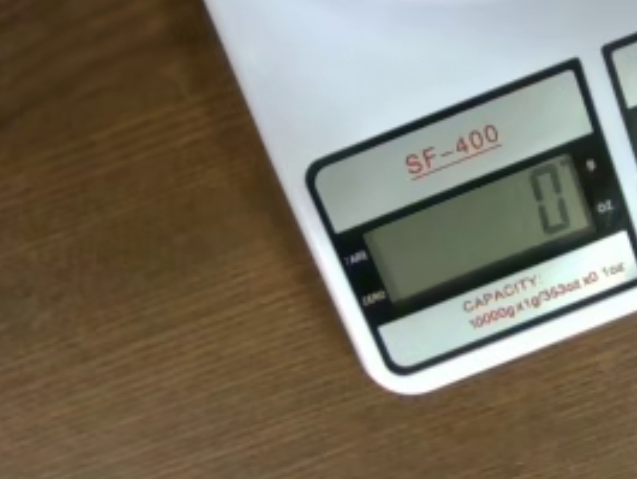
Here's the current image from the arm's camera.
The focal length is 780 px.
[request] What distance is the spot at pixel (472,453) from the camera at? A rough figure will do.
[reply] 20 cm.
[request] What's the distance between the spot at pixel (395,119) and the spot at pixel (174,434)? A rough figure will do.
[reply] 10 cm.
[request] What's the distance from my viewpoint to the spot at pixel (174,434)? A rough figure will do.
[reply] 22 cm.
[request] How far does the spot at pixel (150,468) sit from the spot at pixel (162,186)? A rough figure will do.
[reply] 8 cm.
